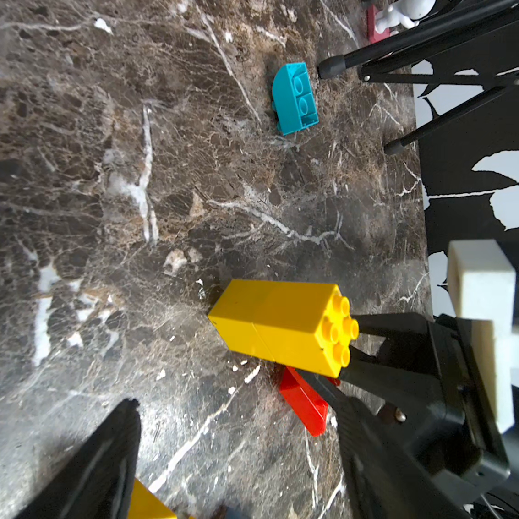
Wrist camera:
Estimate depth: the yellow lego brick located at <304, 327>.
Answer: About 0.149 meters
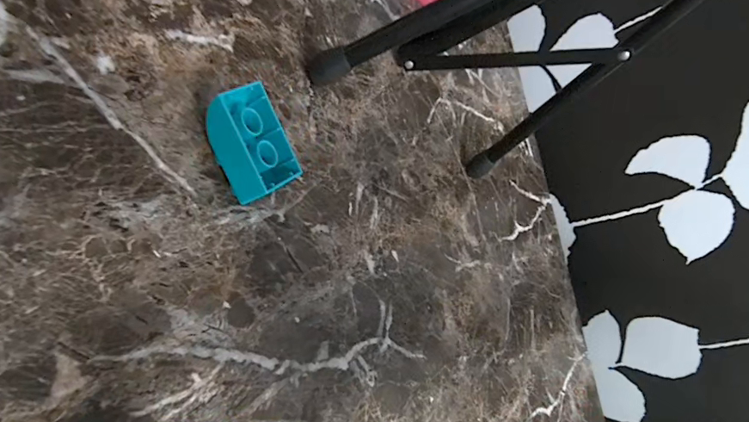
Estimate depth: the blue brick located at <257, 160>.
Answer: About 0.283 meters
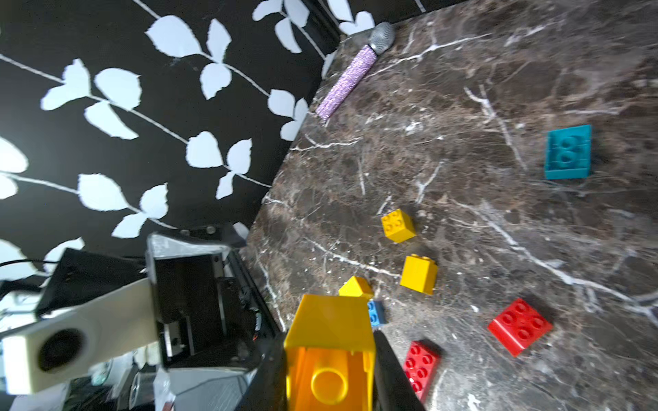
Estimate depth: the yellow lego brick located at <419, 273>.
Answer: About 0.302 meters
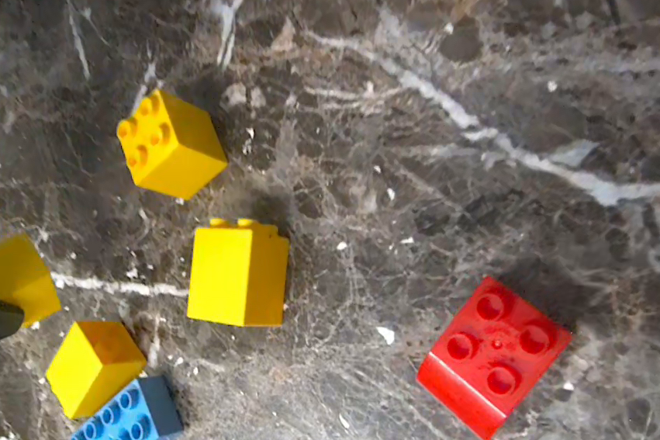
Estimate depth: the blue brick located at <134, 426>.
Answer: About 0.265 meters
